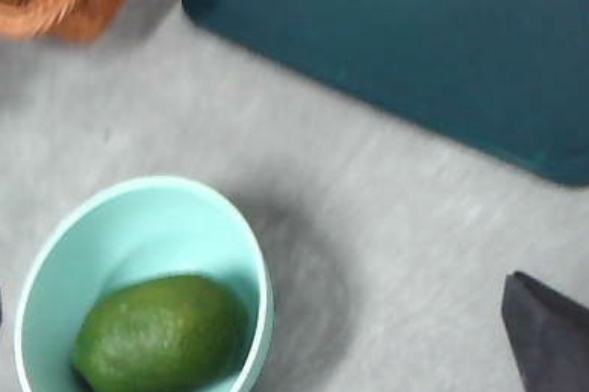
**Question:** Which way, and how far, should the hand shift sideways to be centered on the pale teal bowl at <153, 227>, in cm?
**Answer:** For the pale teal bowl at <153, 227>: 5.0cm left.

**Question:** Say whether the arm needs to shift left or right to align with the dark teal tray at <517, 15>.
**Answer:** My answer: right.

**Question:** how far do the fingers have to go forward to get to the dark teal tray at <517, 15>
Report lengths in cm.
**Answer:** About 24.3cm, forward only.

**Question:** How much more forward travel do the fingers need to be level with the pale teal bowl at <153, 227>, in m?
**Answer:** Approx. 0.202m.

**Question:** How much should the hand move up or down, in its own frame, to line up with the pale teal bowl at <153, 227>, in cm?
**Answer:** Move 9.9cm down.

